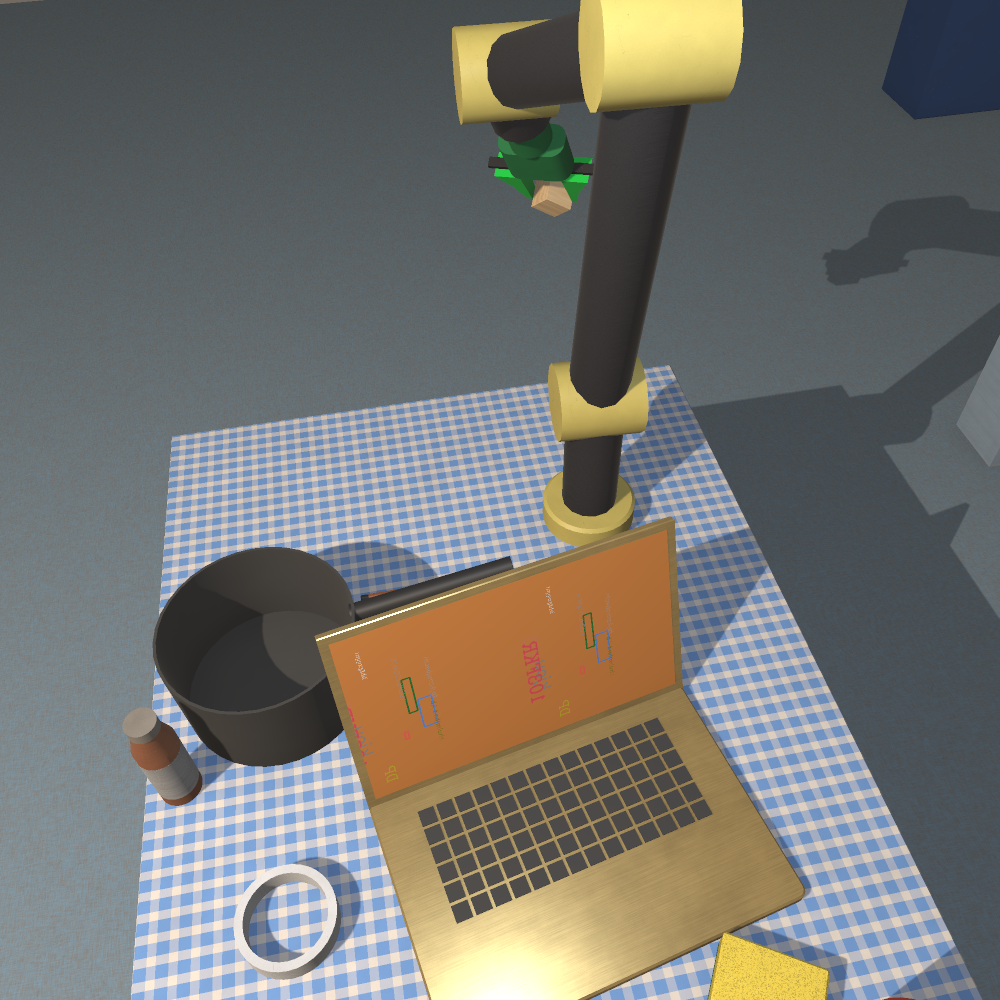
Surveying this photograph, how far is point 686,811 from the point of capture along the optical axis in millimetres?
873

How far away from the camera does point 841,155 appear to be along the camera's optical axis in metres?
3.058

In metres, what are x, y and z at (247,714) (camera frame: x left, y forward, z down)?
(0.235, 0.841, 0.200)

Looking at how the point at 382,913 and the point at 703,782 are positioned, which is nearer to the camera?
the point at 382,913

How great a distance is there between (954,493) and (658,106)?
1.684 meters

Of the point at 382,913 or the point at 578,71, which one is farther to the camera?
the point at 382,913

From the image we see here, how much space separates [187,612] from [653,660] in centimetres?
49.3

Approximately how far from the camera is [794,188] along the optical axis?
9.586ft

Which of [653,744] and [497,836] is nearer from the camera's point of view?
[497,836]

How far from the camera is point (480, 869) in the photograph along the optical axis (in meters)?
0.842

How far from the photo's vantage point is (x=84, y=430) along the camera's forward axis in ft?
7.324

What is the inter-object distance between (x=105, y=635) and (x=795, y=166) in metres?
2.553

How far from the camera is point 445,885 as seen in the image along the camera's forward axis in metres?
0.833

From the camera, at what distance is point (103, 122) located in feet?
10.944

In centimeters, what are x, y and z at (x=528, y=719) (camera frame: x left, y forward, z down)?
(-2.9, 90.5, 22.0)

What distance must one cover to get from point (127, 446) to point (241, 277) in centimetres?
71.4

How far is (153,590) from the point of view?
6.236ft
